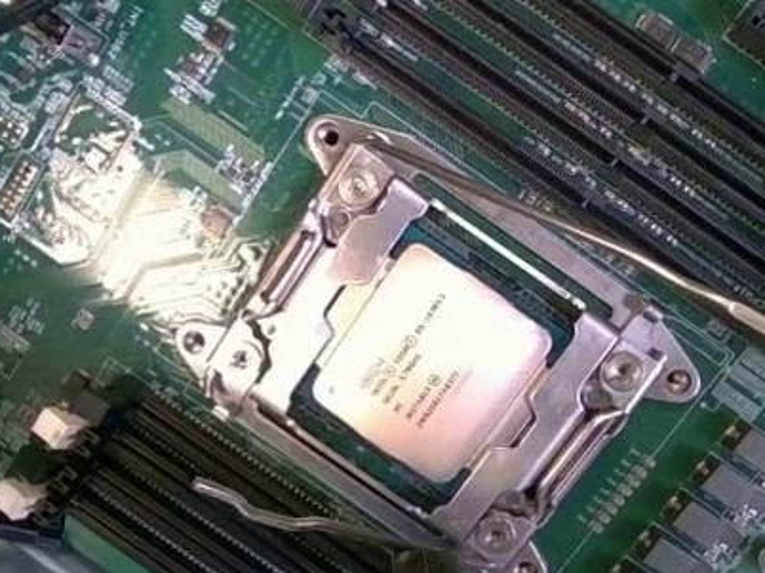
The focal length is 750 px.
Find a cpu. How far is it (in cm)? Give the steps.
Location: (431, 362)
Edge pixels: (374, 444), (486, 284)
Size in the image = sqrt((486 - 374)^2 + (444 - 284)^2) = 195 px
True size: about 4.3 cm
Distance = focal length * true size / size in the image = 750 * 4.3 / 195 = 16.5 cm
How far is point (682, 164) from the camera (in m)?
0.155
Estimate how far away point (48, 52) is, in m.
0.168
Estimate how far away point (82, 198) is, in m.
0.172
